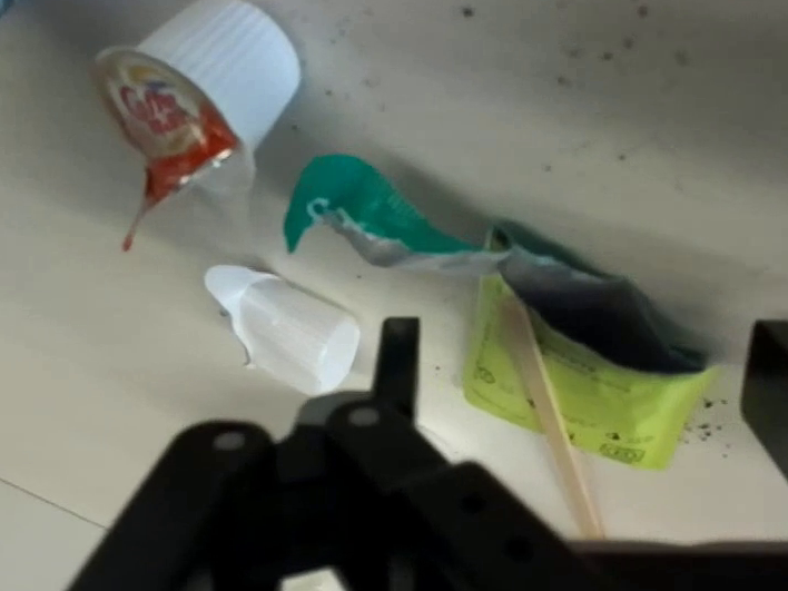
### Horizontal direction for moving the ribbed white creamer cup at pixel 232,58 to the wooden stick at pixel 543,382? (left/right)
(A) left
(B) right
(B) right

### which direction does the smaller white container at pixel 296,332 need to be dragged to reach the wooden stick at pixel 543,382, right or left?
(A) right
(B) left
(A) right

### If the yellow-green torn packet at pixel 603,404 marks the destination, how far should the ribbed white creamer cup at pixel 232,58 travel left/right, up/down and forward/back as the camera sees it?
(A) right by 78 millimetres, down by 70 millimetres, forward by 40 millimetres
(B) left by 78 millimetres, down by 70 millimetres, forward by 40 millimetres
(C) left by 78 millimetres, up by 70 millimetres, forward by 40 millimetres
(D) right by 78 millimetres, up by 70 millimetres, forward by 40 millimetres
(A) right by 78 millimetres, down by 70 millimetres, forward by 40 millimetres

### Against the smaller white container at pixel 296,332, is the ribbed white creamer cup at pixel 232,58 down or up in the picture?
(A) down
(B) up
(B) up

